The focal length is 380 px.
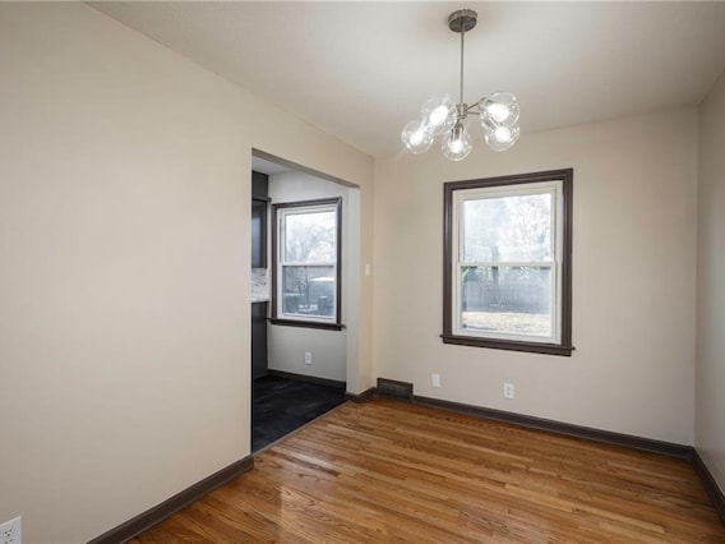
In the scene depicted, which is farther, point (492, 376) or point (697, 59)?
point (492, 376)

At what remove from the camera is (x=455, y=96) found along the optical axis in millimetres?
2774

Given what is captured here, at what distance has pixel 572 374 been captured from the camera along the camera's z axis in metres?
3.26

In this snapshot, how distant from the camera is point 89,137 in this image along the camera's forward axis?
1.85 meters

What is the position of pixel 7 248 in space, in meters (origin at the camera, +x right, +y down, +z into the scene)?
(-1.46, -0.10, 1.58)

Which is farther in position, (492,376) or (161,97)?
(492,376)

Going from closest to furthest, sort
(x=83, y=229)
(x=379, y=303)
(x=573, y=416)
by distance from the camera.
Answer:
(x=83, y=229), (x=573, y=416), (x=379, y=303)

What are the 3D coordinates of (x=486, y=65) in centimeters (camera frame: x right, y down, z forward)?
(76, -126, 233)

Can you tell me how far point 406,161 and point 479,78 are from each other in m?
1.59

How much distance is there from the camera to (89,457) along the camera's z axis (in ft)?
6.11

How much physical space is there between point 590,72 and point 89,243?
3.00 meters

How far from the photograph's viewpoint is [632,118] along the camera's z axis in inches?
119

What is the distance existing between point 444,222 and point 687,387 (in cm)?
234

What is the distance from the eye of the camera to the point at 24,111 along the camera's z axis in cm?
163

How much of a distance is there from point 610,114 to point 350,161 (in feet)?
7.40

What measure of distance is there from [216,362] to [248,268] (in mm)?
665

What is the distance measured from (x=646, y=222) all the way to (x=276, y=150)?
2948mm

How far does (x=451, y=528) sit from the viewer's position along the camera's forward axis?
206 cm

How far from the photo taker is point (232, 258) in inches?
103

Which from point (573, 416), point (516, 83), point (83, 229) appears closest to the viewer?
point (83, 229)

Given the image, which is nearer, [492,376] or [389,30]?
[389,30]

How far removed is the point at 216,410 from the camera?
251cm

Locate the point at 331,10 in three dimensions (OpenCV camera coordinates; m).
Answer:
(-0.15, -1.26, 1.84)
